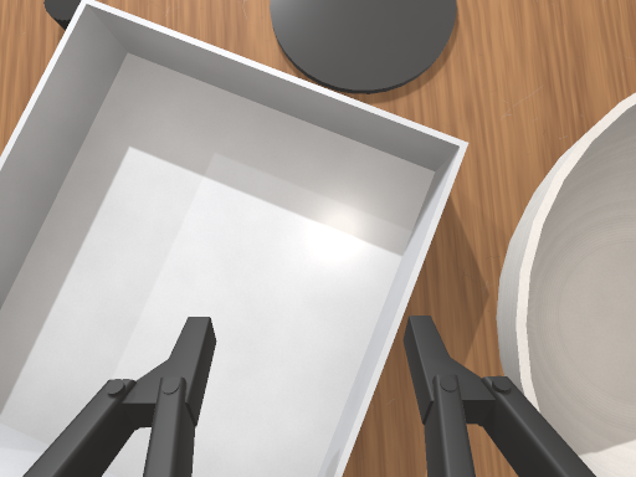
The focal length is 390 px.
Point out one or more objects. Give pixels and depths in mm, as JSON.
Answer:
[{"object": "coaster", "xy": [363, 40], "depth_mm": 201}, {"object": "tray", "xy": [206, 224], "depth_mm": 192}]

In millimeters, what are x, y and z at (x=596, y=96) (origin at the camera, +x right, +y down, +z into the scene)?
(143, -73, 200)

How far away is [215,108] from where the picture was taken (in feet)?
0.654

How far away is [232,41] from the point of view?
8.14 inches

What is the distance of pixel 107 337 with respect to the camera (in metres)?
0.187

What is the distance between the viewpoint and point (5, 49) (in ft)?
0.684

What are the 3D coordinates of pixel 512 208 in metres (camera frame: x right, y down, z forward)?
(0.097, -0.015, 0.194)

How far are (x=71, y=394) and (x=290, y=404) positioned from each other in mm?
103

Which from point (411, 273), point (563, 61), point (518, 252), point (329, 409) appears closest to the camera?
point (518, 252)

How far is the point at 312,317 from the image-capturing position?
0.186 m

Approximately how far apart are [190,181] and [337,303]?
0.310ft

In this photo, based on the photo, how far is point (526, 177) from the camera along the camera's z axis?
0.196m

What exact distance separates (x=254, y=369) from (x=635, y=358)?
0.583 feet

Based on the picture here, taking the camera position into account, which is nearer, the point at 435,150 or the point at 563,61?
the point at 435,150

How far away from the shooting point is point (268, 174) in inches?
7.67

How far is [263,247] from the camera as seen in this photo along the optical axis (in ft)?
0.625

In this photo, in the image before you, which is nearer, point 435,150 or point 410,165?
point 435,150

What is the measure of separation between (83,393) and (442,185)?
0.189 metres
